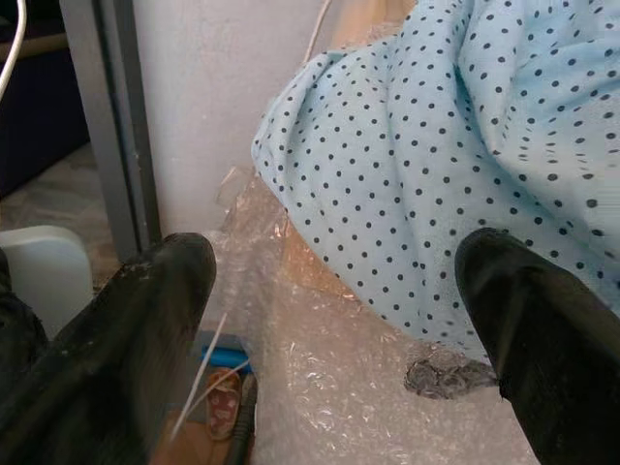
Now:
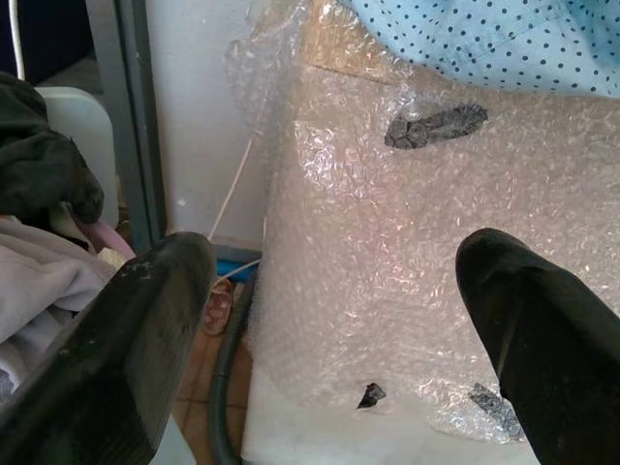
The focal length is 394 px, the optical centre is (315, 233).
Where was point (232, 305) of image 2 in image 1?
[240, 403]
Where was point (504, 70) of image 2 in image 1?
hidden
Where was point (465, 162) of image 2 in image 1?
hidden
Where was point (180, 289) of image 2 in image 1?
on the gripper
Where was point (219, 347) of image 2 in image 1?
[226, 458]
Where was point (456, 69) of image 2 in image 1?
hidden
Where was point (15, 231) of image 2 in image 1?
out of view
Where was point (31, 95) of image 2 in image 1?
out of view
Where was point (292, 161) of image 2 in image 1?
[276, 387]
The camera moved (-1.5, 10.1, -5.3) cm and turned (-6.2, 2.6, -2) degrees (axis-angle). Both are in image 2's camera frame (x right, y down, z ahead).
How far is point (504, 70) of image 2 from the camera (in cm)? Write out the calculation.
Match in image 1: hidden, so can't triangulate
Depth by eye ~ 17.7 cm
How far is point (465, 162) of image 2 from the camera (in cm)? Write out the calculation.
Match in image 1: hidden, so can't triangulate
Depth by eye ~ 22.8 cm
